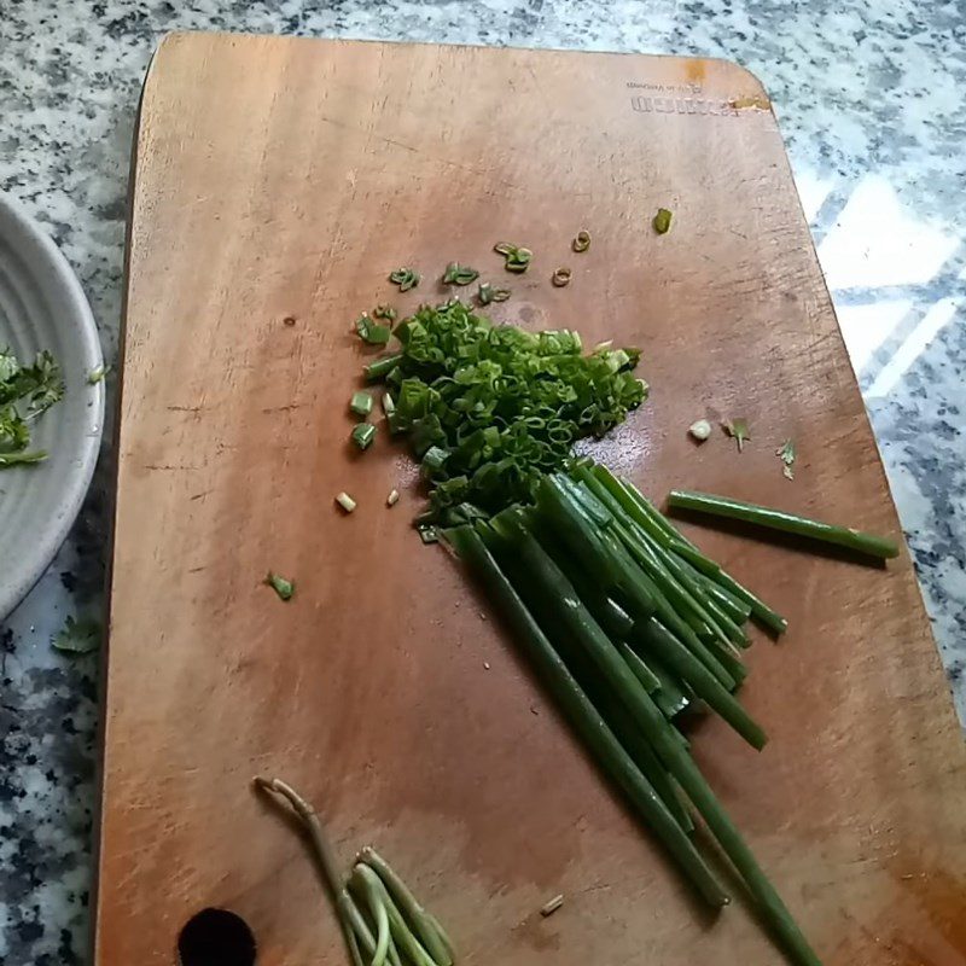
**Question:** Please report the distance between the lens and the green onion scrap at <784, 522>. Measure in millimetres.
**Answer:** 559

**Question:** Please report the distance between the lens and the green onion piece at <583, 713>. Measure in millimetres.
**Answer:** 516

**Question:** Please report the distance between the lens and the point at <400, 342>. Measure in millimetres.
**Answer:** 579

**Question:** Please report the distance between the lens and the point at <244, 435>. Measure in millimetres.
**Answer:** 551

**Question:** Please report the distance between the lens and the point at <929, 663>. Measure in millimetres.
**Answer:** 544

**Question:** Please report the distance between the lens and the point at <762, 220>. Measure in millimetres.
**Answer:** 634

